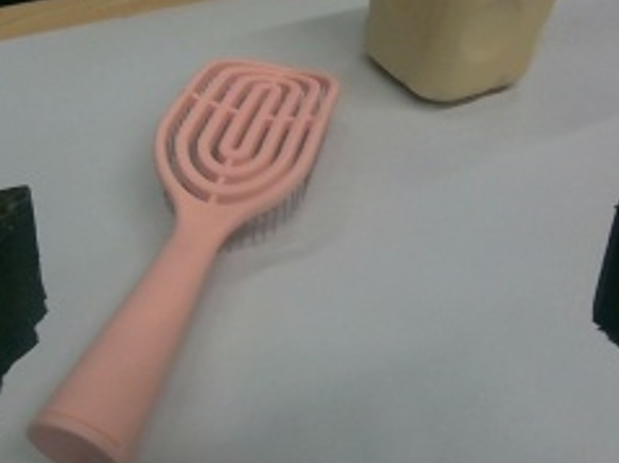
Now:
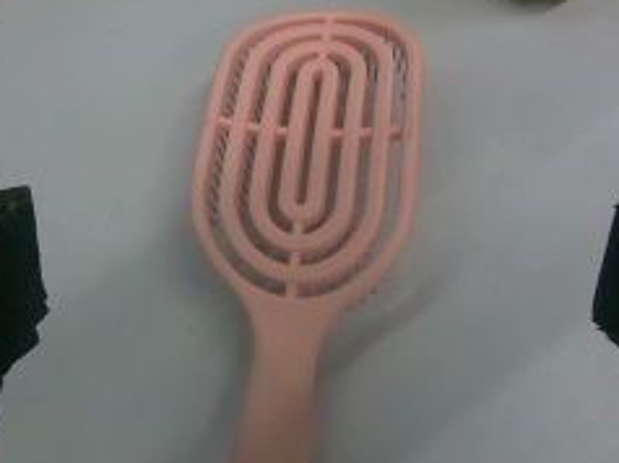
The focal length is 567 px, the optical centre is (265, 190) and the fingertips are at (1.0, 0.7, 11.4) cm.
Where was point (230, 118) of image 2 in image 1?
[199, 95]
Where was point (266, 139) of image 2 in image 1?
[221, 112]
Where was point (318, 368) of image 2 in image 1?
[217, 256]
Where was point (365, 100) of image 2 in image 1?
[296, 104]
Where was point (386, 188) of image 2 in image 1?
[294, 149]
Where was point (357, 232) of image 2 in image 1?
[267, 170]
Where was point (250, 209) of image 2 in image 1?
[198, 148]
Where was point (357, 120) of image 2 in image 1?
[287, 113]
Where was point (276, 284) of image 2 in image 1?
[204, 194]
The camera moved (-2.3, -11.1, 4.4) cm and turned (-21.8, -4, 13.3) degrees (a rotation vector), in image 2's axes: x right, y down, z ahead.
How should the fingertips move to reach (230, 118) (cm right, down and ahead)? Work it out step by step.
In image 1: (199, 95)
Lens distortion: small
Corrected for the turn = (199, 95) rotated by (21.8, 4, -13.3) degrees = (182, -134)
Shift in y = -134 - 118 = -252 px
Pixels from centre = -134 - 190 = -324 px
Depth = (focal length * move down - pixels from centre * move ahead) / shift = (567 * (-11.1) - (-324) * 4.4) / (-252) = (-6293.7 - (-1425.6)) / (-252) = -4868.1 / (-252) = 19.3 cm
Right of the camera = (x - centre x) * depth / focal length = (230 - 265) * 19.3 / 567 = -1.2 cm
Down from the camera = (y - centre y) * depth / focal length = (118 - 190) * 19.3 / 567 = -2.5 cm
Offset = (right, down, depth) - fingertips = (-1.2, -2.5, 19.3) - (1.0, 0.7, 11.4) = (-2.2, -3.2, 7.9) cm
Between the fingers? no
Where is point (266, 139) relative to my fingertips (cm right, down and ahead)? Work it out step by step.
In image 1: (221, 112)
Lens distortion: small
Corrected for the turn = (221, 112) rotated by (21.8, 4, -13.3) degrees = (211, -120)
Shift in y = -120 - 139 = -259 px
Pixels from centre = -120 - 190 = -310 px
Depth = (focal length * move down - pixels from centre * move ahead) / shift = (567 * (-11.1) - (-310) * 4.4) / (-259) = (-6293.7 - (-1364)) / (-259) = -4929.7 / (-259) = 19.0 cm
Right of the camera = (x - centre x) * depth / focal length = (266 - 265) * 19.0 / 567 = 0.0 cm
Down from the camera = (y - centre y) * depth / focal length = (139 - 190) * 19.0 / 567 = -1.7 cm
Offset = (right, down, depth) - fingertips = (0.0, -1.7, 19.0) - (1.0, 0.7, 11.4) = (-1.0, -2.4, 7.6) cm
Between the fingers? no
